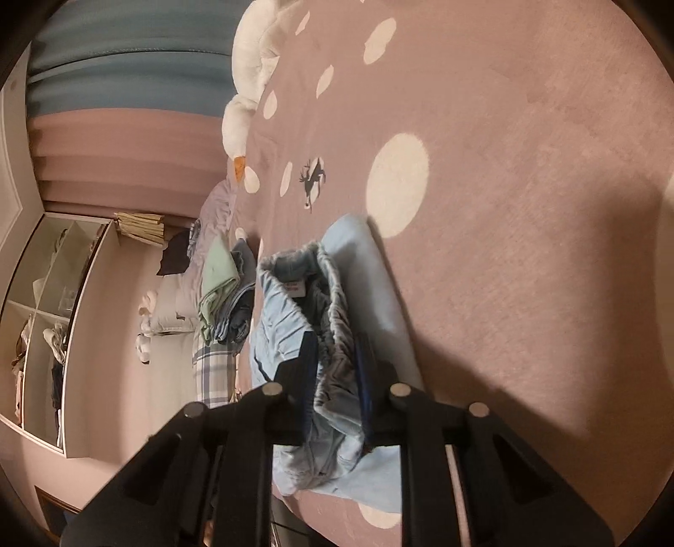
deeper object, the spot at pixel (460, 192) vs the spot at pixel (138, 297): The spot at pixel (138, 297)
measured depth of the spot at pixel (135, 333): 1219 millimetres
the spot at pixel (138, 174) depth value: 1135 millimetres
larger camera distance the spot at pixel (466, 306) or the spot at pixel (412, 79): The spot at pixel (412, 79)
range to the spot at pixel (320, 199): 270 millimetres
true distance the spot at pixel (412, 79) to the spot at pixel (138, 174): 1699 millimetres
